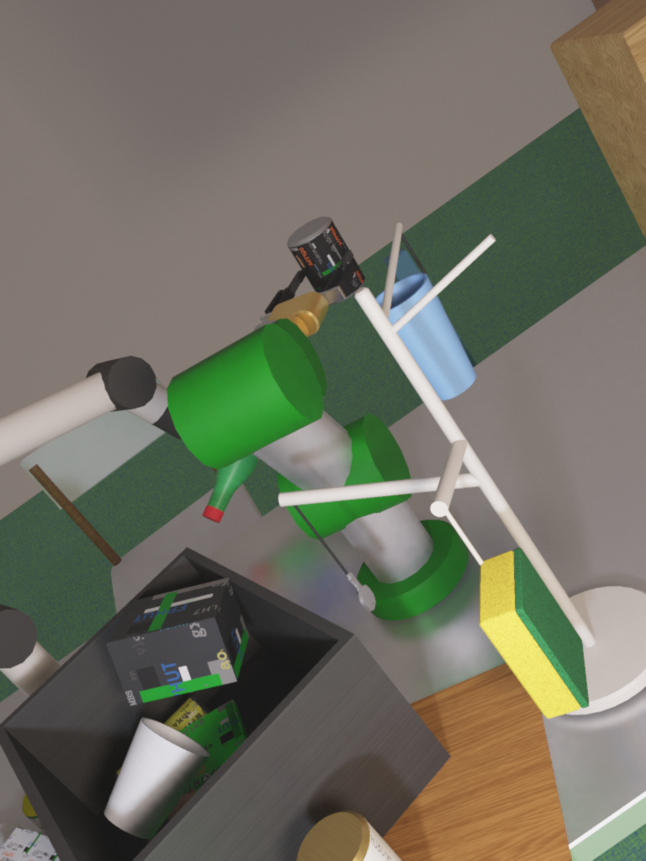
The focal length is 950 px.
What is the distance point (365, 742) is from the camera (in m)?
0.834

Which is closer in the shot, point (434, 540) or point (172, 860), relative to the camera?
point (172, 860)

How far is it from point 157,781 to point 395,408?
2704mm

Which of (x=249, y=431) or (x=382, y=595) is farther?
(x=382, y=595)

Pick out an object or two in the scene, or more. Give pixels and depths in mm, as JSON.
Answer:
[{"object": "sponge", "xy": [532, 633], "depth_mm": 657}]

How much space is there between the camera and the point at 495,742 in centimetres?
86.4

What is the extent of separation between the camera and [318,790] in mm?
814

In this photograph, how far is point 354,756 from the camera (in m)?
0.829

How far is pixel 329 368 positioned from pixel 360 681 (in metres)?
3.499

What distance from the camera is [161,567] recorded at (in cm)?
243.2

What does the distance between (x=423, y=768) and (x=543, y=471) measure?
1.447ft

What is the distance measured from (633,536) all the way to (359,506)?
0.290 meters

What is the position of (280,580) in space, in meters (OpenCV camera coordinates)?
(-0.060, 0.212, 1.334)

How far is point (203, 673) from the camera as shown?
37.98 inches

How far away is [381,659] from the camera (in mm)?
1061

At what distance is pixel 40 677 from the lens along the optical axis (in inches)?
49.92

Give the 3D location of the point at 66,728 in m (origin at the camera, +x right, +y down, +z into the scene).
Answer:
(-0.299, 0.346, 1.099)

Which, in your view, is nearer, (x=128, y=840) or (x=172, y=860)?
(x=172, y=860)
